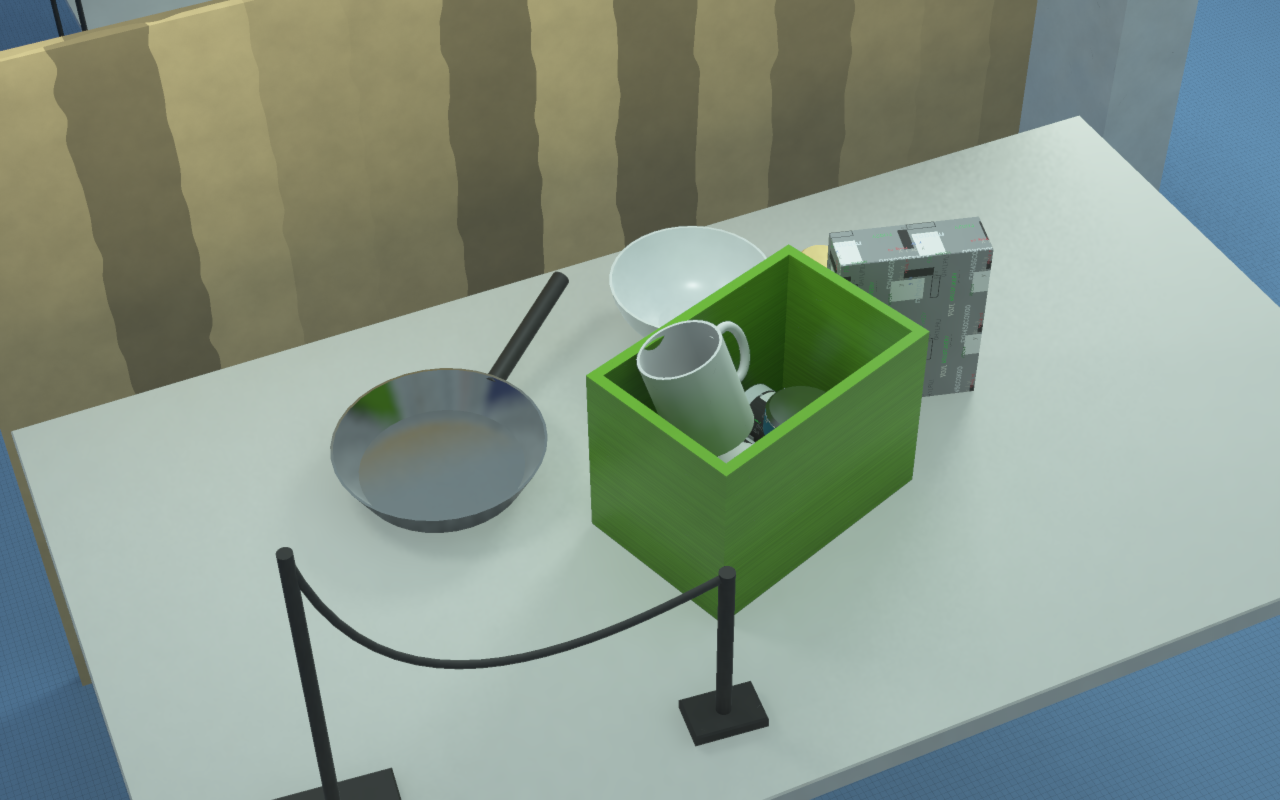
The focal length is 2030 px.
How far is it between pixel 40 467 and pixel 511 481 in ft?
1.749

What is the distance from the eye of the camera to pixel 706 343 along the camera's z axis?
6.916ft

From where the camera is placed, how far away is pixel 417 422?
2.324m

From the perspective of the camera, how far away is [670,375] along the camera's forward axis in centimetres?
213.0

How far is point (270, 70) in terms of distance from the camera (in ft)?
7.667

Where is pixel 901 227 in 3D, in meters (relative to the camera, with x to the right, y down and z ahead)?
(0.288, -0.190, 2.238)

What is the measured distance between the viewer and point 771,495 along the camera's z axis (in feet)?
6.692

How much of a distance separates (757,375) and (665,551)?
0.266 metres

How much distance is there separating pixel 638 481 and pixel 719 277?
0.462m

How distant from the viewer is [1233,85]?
3871mm

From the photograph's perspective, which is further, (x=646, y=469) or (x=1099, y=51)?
(x=1099, y=51)

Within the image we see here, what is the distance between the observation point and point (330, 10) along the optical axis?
2.319 metres

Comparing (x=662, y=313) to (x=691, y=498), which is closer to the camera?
(x=691, y=498)

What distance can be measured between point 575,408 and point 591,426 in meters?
0.241

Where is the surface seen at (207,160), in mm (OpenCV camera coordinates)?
(-507, -281, 2379)

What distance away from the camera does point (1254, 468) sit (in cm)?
226.1

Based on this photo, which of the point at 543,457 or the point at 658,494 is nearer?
the point at 658,494
